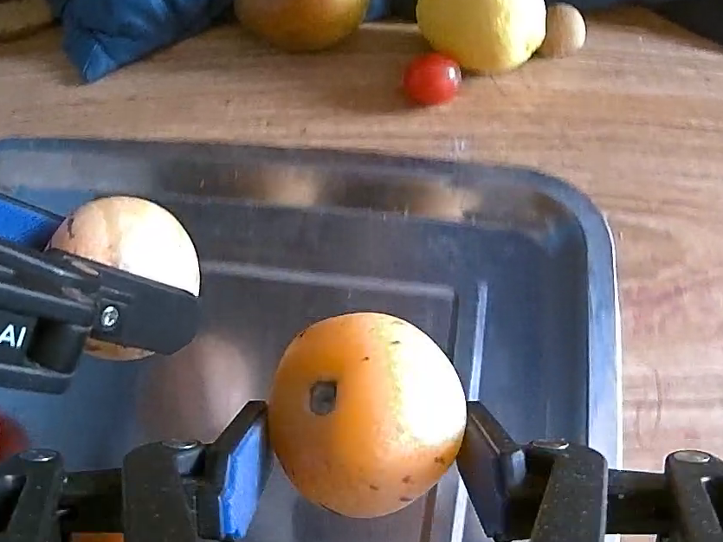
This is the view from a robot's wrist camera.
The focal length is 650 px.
To fit around the orange fruit at (367,415), the fingers should spread 4 cm.
The estimated depth of the orange fruit at (367,415) from the camera is 12 cm.
